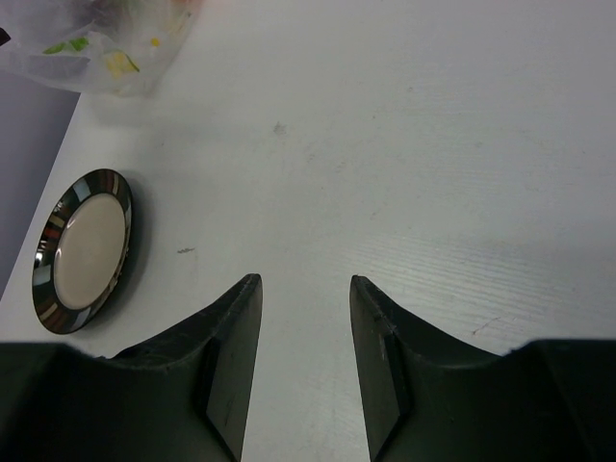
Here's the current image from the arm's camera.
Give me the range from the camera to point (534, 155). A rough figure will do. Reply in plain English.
Point (534, 155) has a depth from the camera of 27 cm.

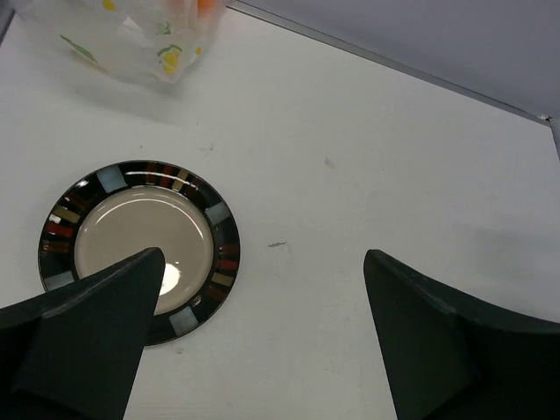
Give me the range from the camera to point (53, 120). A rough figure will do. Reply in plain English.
Point (53, 120) has a depth from the camera of 44 cm.

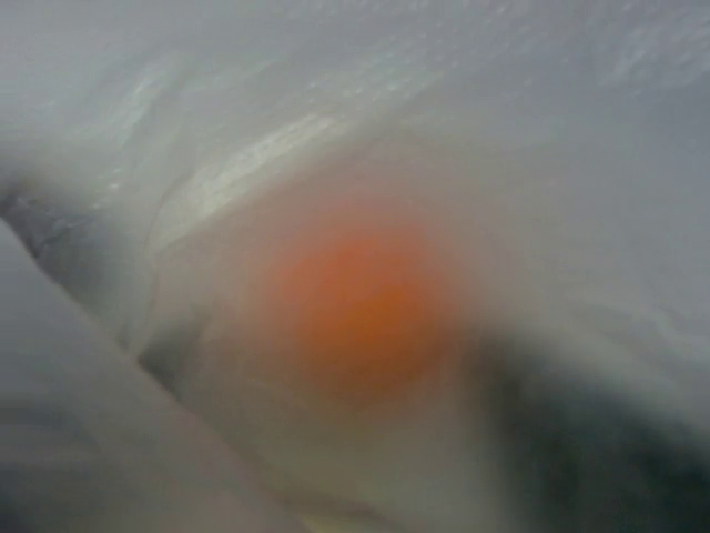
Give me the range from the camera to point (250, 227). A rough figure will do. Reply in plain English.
Point (250, 227) has a depth from the camera of 21 cm.

